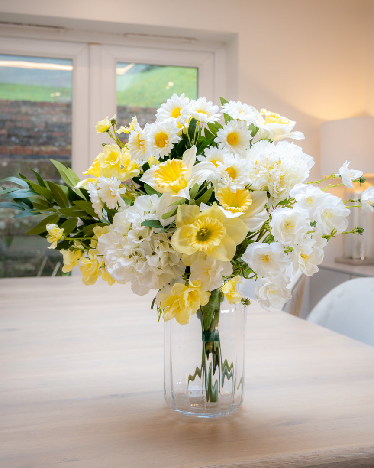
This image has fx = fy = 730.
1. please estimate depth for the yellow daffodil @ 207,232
115.0 centimeters
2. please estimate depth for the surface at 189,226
114.1 centimeters
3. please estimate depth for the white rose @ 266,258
116.0 centimeters
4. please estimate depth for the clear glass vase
131.4 centimeters
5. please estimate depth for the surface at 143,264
117.3 centimeters
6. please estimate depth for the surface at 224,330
131.6 centimeters
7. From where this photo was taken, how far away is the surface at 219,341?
131.3 centimeters
